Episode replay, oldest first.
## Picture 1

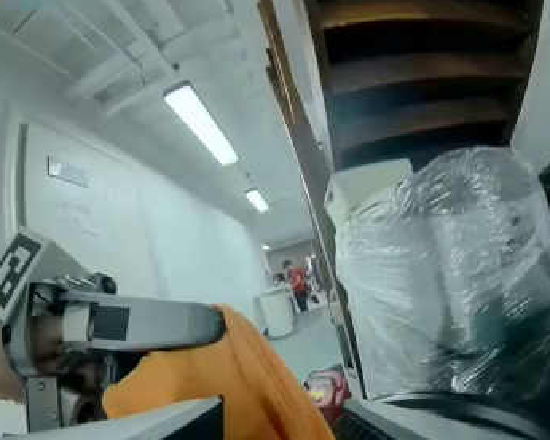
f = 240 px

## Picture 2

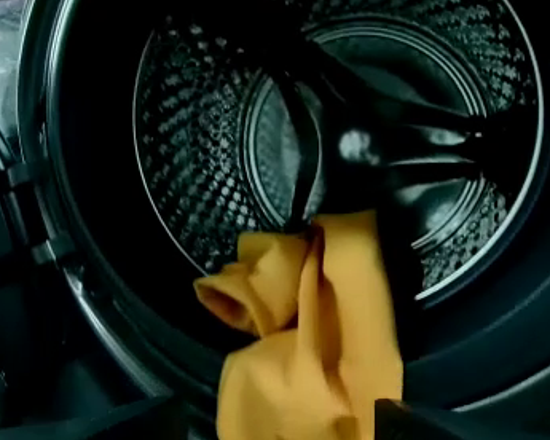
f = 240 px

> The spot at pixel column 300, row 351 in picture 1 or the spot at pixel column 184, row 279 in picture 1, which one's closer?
the spot at pixel column 184, row 279 in picture 1
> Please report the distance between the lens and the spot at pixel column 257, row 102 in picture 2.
0.55m
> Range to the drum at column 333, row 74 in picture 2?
0.47m
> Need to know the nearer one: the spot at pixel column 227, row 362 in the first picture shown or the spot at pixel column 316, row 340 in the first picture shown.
the spot at pixel column 227, row 362 in the first picture shown
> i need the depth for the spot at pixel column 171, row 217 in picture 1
2.17m
